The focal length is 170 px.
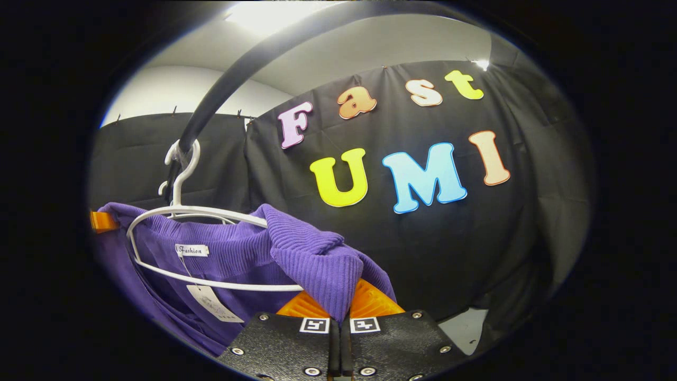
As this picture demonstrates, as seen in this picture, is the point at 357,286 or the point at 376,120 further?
the point at 376,120

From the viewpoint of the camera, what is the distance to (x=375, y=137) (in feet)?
2.641

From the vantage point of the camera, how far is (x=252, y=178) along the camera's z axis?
3.512 feet

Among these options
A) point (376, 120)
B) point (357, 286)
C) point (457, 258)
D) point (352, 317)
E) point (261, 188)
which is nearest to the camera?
point (352, 317)

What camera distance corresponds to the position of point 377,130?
2.630 ft

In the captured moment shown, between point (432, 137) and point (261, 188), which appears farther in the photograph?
point (261, 188)

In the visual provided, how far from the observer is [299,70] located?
1990mm

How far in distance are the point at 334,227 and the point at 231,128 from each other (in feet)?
4.161

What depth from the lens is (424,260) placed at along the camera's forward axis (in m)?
0.685

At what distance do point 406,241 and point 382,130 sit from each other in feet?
2.070

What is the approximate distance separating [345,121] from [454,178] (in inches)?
26.07

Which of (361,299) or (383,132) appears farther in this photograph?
(383,132)

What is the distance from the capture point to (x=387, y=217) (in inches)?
30.01

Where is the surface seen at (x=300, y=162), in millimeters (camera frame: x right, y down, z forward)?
(-234, -213, 968)

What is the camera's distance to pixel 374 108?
2.656 feet

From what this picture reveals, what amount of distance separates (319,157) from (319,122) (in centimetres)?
26.0

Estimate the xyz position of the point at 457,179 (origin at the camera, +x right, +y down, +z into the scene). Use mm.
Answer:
(543, -81, 648)

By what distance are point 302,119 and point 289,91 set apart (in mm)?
2376

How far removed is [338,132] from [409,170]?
0.447 meters

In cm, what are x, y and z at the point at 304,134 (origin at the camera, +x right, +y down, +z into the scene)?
(-21.6, -42.4, 97.4)

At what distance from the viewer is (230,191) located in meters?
1.034

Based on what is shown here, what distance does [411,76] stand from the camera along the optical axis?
0.720 metres

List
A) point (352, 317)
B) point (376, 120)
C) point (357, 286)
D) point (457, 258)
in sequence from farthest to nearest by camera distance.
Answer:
1. point (376, 120)
2. point (457, 258)
3. point (357, 286)
4. point (352, 317)
